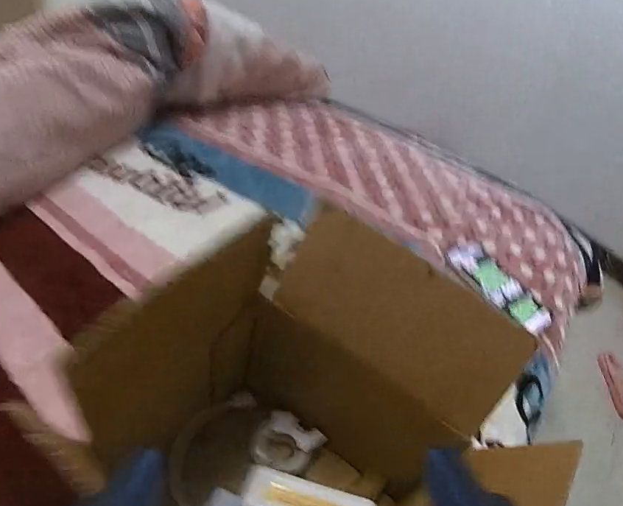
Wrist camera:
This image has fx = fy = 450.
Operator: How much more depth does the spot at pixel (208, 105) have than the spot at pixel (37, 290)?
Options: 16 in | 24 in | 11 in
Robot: 16 in
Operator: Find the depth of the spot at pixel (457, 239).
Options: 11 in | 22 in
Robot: 22 in
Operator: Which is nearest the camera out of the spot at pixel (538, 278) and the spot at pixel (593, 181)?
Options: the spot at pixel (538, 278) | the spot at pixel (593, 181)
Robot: the spot at pixel (538, 278)
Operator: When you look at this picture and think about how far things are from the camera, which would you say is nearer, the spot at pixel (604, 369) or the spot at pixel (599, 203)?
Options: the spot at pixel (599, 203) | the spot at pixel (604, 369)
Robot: the spot at pixel (604, 369)
